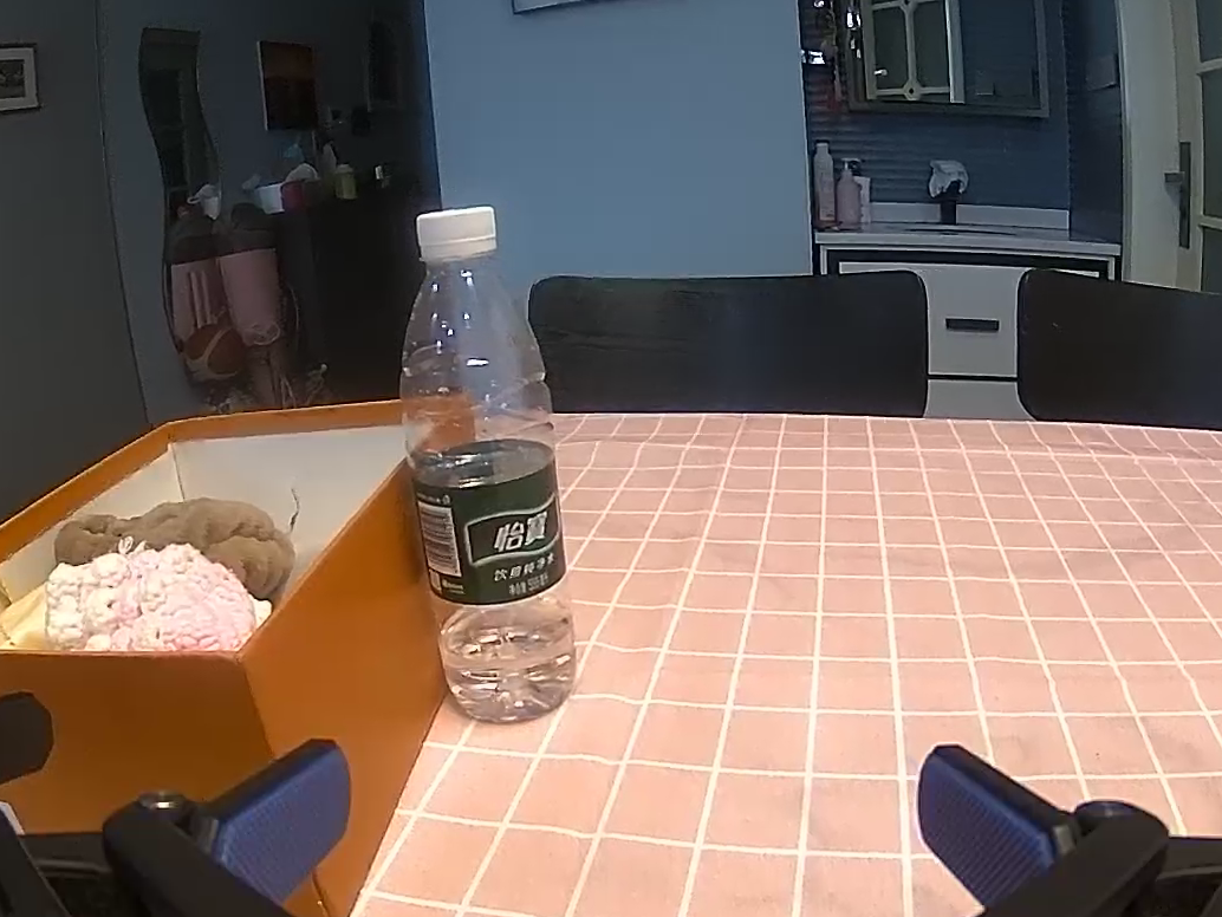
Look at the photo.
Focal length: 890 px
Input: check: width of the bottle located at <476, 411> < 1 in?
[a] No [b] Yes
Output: a
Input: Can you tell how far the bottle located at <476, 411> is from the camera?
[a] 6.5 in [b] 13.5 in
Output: b
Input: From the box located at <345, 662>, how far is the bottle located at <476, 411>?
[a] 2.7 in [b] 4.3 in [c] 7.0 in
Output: b
